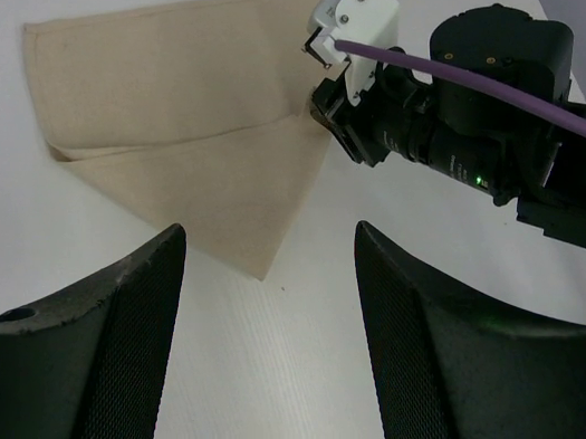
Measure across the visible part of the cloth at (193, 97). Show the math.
Real size ~ 28.8 cm
Edges: (179, 4), (218, 257)
Size in the image = sqrt((218 - 179)**2 + (257 - 4)**2) = 256 px
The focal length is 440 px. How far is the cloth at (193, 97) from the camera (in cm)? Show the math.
Depth = focal length * real size / size in the image = 440 * 28.8 / 256 = 49.5 cm
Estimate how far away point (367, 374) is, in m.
0.46
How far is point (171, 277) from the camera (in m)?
0.13
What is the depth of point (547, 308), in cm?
55.2
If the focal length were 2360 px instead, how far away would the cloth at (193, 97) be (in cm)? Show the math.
Depth = focal length * real size / size in the image = 2360 * 28.8 / 256 = 265.5 cm
